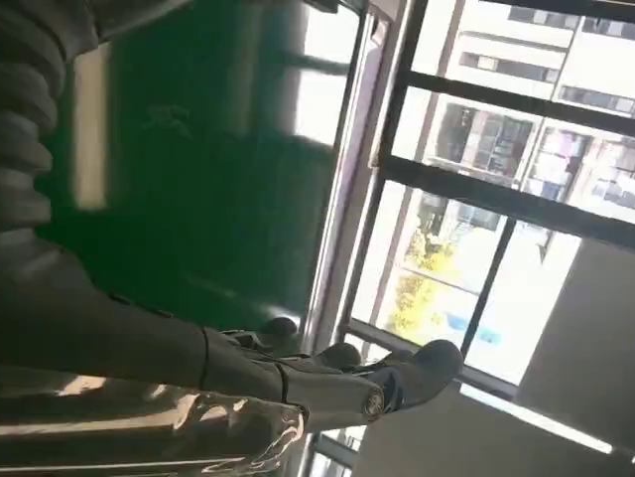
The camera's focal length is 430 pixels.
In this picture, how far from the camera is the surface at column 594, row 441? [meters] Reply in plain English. That's 2.02 m.
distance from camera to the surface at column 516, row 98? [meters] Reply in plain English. About 2.00 m from the camera.
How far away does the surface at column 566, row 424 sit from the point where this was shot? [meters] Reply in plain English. Depth: 2.07 m.
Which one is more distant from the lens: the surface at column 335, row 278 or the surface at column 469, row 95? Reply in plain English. Farther: the surface at column 335, row 278
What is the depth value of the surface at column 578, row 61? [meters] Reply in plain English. Looks like 1.86 m.
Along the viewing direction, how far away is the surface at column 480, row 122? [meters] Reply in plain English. The depth is 2.10 m.
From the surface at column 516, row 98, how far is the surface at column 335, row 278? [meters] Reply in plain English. Around 1.31 m.
